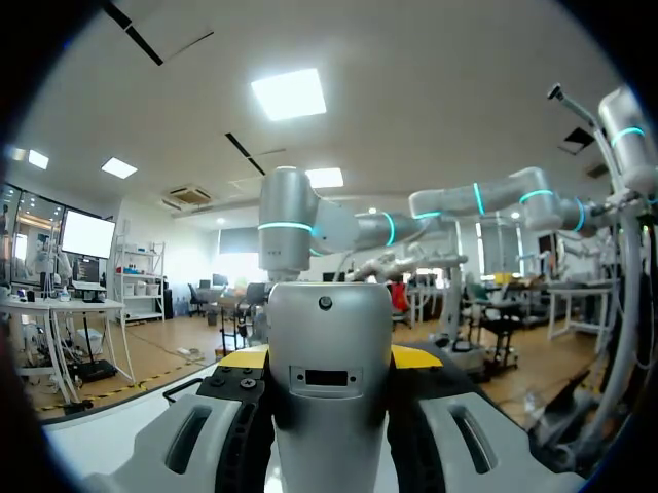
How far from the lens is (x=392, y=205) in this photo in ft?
14.313

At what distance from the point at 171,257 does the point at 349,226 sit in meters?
5.452

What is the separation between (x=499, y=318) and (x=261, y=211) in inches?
111.07

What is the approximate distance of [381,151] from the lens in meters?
2.604

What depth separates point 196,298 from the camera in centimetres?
459.5

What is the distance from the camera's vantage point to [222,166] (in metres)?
2.736

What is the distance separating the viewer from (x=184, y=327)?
3370 millimetres

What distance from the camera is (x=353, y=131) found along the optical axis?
7.285 feet

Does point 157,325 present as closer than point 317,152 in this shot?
No

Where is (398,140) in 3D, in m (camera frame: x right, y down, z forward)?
(0.785, -1.393, 2.321)

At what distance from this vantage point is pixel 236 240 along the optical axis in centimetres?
518.1

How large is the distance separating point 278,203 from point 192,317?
5399 mm

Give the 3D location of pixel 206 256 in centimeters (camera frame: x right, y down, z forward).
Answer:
(-354.4, 6.2, 530.3)

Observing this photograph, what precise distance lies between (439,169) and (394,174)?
0.740 m

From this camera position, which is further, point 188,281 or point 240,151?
point 188,281

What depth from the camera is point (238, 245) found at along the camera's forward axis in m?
5.158

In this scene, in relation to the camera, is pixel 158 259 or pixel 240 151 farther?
pixel 158 259

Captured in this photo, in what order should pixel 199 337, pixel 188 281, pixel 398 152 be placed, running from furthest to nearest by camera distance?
pixel 188 281 → pixel 199 337 → pixel 398 152

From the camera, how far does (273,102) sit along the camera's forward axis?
5.225 feet

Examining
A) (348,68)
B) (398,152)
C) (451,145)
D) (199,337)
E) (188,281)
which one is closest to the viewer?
(348,68)

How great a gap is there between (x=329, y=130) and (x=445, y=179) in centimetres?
220.3

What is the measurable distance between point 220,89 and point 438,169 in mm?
3112

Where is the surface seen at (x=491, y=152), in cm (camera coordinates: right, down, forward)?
(220.3, -142.0, 220.1)
